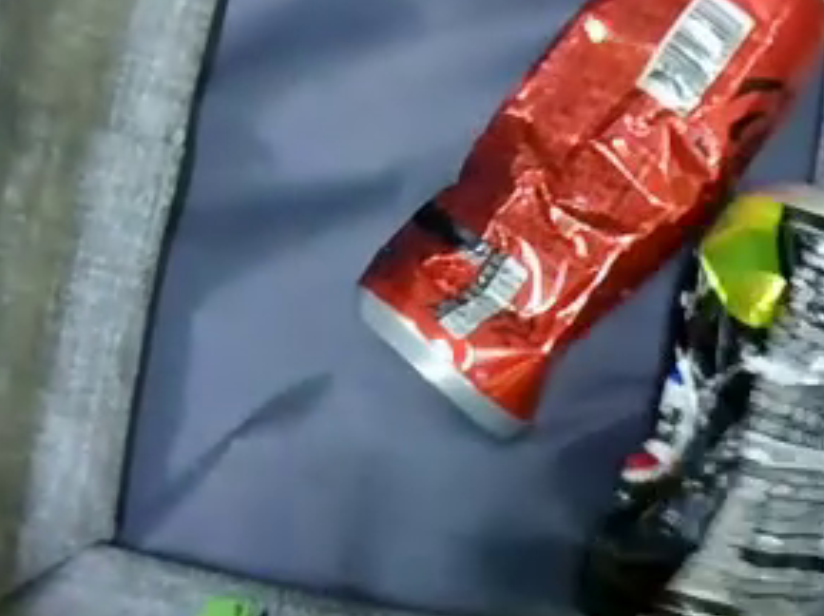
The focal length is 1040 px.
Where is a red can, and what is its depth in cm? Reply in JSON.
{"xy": [603, 118], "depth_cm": 21.6}
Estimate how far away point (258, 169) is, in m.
0.260
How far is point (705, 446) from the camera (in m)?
0.219
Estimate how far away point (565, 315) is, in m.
0.219
